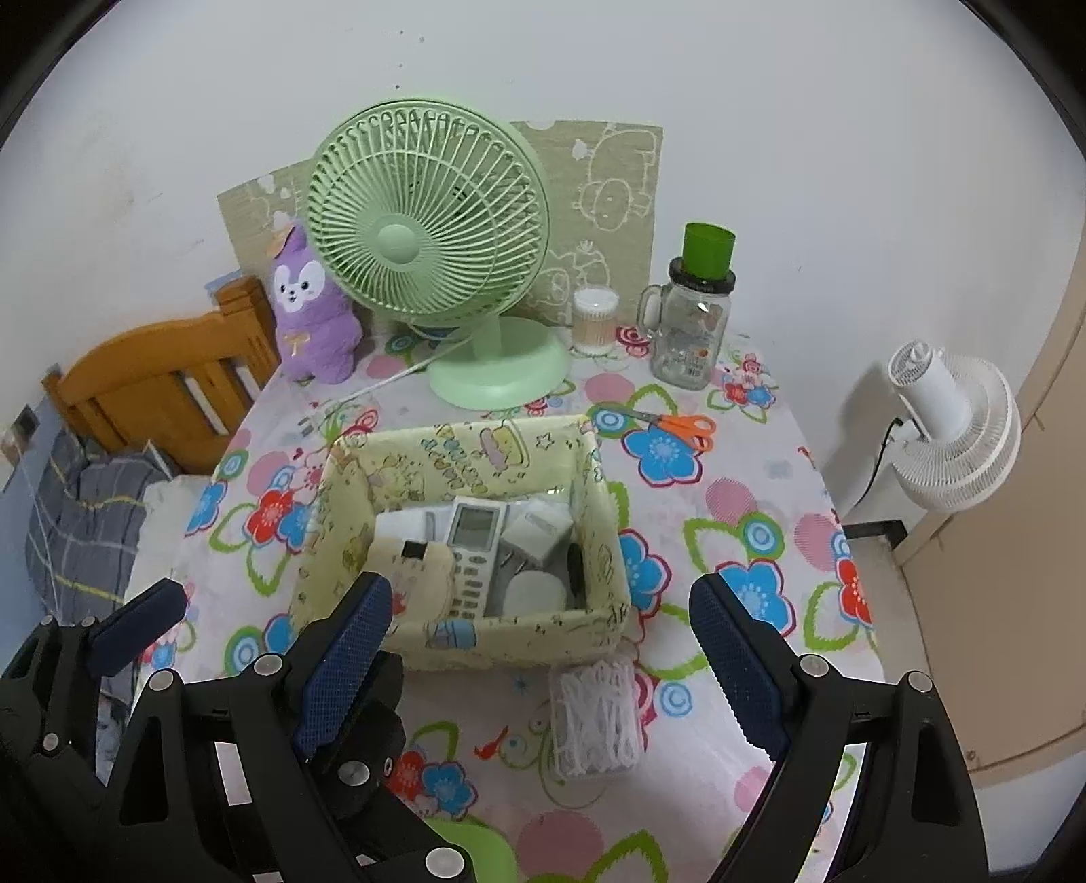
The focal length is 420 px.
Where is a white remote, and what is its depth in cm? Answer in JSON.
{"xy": [476, 537], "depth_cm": 31.6}
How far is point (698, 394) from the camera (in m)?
0.461
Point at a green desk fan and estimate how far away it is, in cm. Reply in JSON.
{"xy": [428, 225], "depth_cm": 25.5}
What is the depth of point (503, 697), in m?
0.263
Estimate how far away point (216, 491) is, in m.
0.391
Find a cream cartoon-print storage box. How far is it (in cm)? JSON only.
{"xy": [516, 642], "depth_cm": 21.0}
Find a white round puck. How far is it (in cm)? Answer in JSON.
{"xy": [533, 591], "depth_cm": 28.8}
